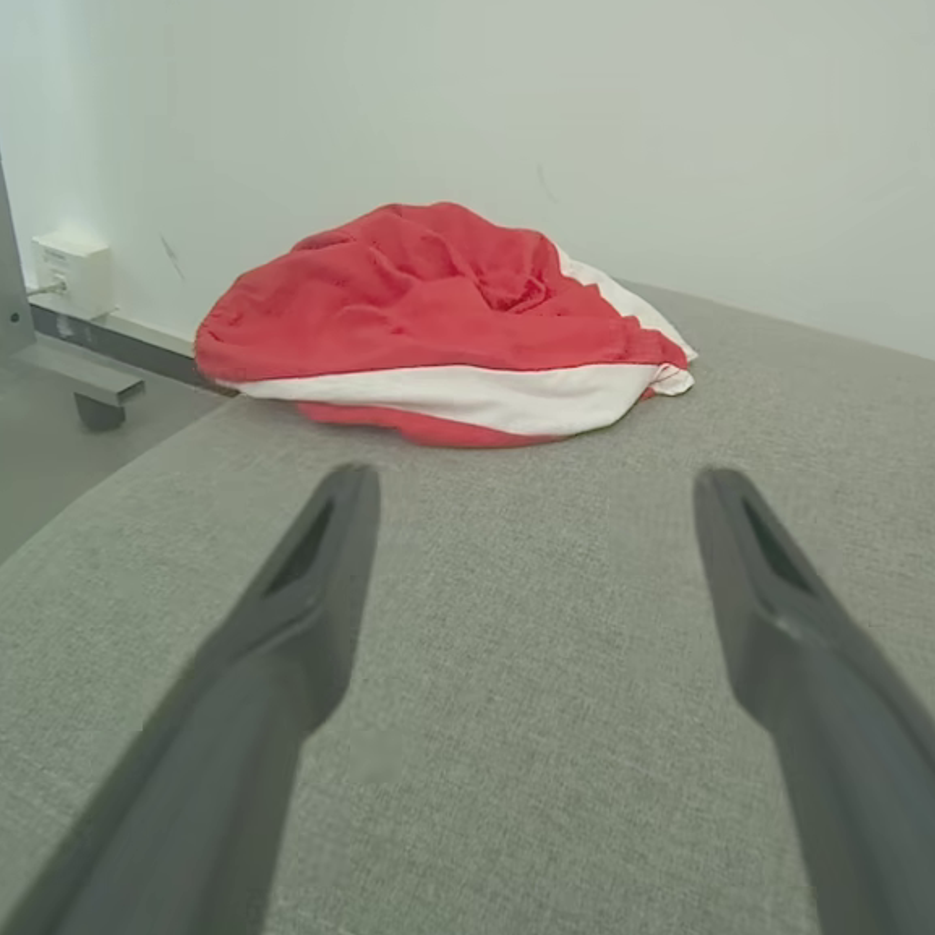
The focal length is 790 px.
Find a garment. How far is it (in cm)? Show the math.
Pixel: (441, 320)
Edge pixels: (236, 280), (693, 377)
Size in pixels = sqrt((693 - 236)^2 + (377 - 280)^2) = 467 px
Physical size ≈ 24.6 cm
Depth = focal length * physical size / size in pixels = 790 * 24.6 / 467 = 41.6 cm
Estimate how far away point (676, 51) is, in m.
0.675
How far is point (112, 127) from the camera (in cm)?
91.0
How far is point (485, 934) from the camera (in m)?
0.198
